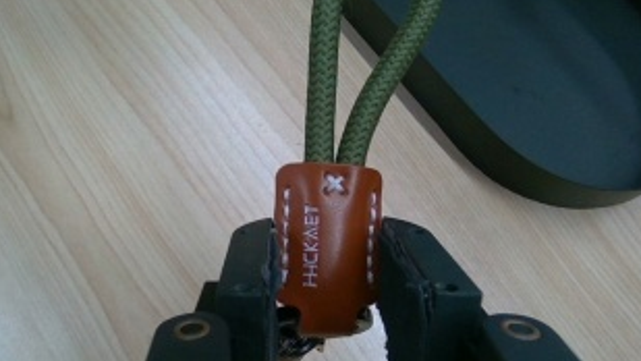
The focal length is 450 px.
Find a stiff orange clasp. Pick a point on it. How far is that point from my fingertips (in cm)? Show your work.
Where the fingertips would meet: pixel (325, 264), depth ≈ 11.2 cm
Stiff orange clasp: pixel (328, 193), depth ≈ 9.7 cm
Ahead = object depth - fingertip depth = 9.7 - 11.2 = -1.5 cm
Right of the fingertips ≈ 0.0 cm
Down from the fingertips ≈ -1.6 cm
Total distance = sqrt(ahead^2 + right^2 + down^2) = sqrt((-1.5)^2 + 0.0^2 + (-1.6)^2) = 2.2 cm
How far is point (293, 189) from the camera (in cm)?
9.8
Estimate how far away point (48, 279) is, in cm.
21.2
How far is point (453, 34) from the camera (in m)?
0.26
